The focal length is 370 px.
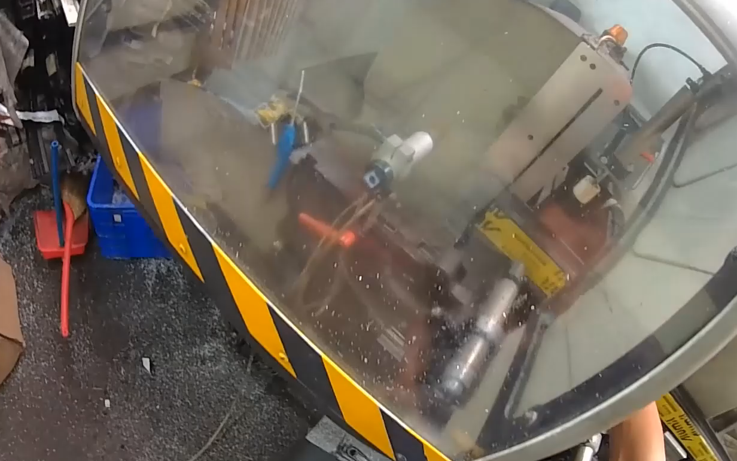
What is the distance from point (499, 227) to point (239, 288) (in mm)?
511

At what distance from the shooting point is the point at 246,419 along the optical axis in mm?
1262

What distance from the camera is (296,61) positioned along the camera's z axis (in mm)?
878

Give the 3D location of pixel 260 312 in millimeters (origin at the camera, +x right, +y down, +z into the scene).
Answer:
(-103, 77, 335)

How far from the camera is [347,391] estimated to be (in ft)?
1.019

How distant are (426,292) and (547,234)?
26.9cm

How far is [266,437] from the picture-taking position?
4.112ft

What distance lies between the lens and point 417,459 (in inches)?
12.13

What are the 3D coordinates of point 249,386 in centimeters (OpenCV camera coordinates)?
(-49.5, 62.5, 134.8)

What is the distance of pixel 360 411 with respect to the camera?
1.029ft

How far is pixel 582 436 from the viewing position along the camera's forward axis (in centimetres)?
19.9

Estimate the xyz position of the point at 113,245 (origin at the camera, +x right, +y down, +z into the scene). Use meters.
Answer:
(-1.149, 0.052, 1.361)

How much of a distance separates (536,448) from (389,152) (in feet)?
1.274

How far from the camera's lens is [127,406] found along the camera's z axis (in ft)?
3.534

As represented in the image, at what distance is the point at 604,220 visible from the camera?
0.582 meters

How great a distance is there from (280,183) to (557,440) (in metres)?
0.635

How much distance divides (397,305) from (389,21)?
0.608m

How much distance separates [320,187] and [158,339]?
115.7 cm
